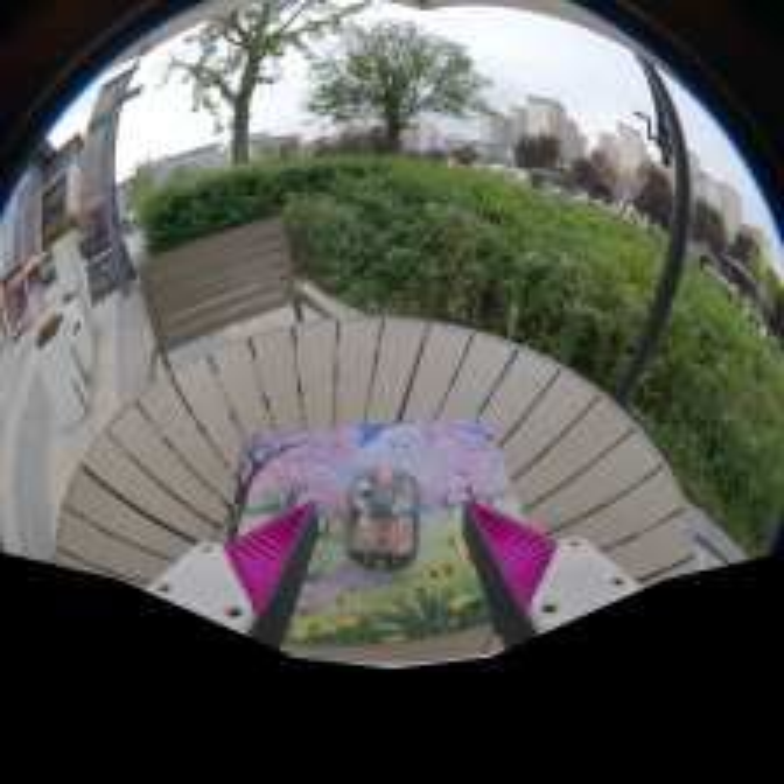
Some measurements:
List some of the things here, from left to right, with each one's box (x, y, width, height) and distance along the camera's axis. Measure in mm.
- brown slatted chair: [140, 217, 192, 154]; 805 mm
- colorful floral mouse pad: [238, 420, 287, 224]; 197 mm

